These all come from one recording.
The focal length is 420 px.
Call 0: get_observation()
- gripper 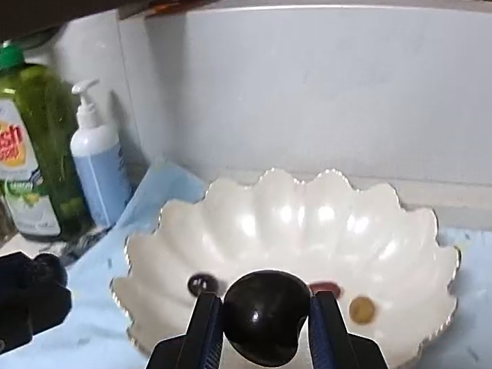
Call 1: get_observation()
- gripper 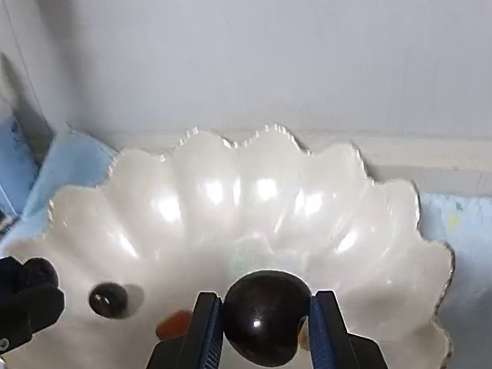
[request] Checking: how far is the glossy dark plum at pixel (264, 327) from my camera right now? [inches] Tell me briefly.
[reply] The camera is 4.6 inches from the glossy dark plum at pixel (264, 327).
